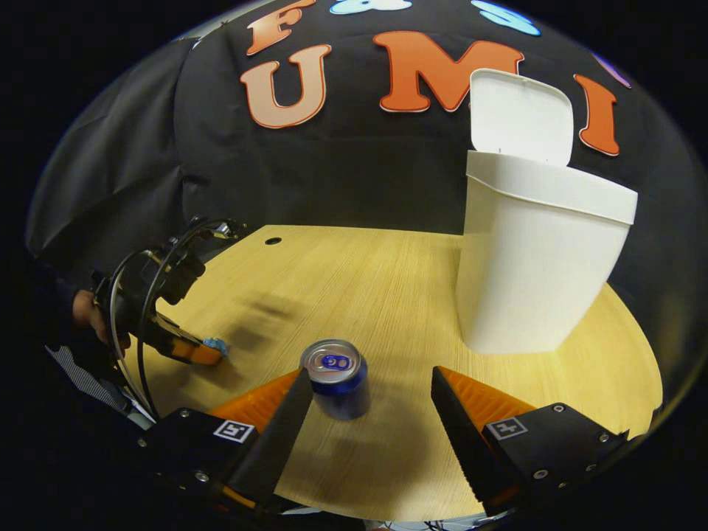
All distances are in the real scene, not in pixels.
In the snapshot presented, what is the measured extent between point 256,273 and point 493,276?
1.552ft

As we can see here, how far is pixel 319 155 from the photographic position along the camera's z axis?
0.579 metres

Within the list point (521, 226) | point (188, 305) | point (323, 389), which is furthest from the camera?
point (188, 305)

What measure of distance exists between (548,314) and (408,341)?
0.198 metres

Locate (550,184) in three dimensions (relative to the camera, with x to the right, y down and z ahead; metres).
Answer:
(0.166, -0.082, 0.138)

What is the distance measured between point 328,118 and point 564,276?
0.612 m

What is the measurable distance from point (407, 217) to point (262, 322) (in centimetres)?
49.4

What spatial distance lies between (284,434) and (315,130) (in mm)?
669

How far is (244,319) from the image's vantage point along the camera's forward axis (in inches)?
14.61

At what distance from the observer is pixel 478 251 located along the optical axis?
26.5 centimetres

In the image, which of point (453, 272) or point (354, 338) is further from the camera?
point (453, 272)

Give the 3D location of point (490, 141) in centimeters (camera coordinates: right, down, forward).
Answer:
(21.4, -23.1, 28.4)

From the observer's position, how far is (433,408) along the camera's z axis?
0.690ft

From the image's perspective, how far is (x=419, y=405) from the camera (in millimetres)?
219

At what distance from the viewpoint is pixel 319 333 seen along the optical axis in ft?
1.112

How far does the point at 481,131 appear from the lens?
280 millimetres

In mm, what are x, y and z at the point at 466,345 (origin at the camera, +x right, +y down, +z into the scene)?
(159, 129, 291)

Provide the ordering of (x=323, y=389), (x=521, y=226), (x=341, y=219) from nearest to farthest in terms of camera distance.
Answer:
1. (x=323, y=389)
2. (x=521, y=226)
3. (x=341, y=219)

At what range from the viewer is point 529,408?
0.069m

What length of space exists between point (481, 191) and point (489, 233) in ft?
0.201

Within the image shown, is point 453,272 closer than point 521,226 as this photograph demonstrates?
No

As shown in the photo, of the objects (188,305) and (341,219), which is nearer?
(188,305)

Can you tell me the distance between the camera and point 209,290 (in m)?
0.460
